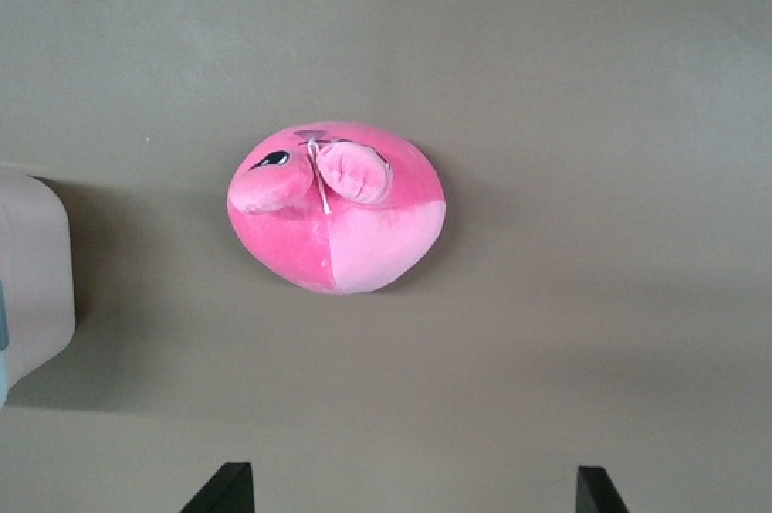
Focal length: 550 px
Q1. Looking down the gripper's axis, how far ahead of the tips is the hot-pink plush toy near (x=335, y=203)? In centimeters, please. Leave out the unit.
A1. 26.9

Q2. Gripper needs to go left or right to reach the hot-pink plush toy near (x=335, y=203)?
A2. left

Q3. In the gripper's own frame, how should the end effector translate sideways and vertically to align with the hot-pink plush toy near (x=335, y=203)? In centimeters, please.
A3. 8.0 left, 8.8 up

